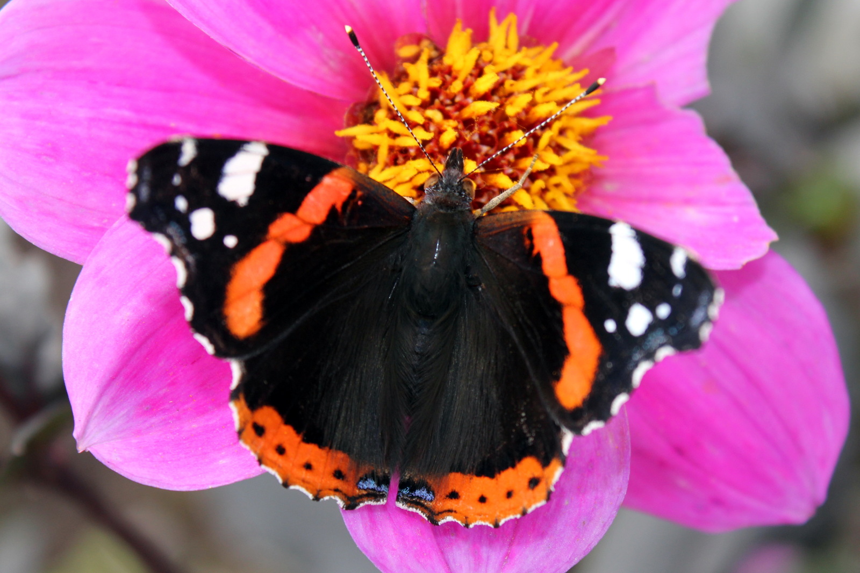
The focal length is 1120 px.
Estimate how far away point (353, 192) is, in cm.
10.3
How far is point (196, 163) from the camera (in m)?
0.093
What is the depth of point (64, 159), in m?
0.103
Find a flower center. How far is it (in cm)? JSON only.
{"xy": [480, 118], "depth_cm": 11.1}
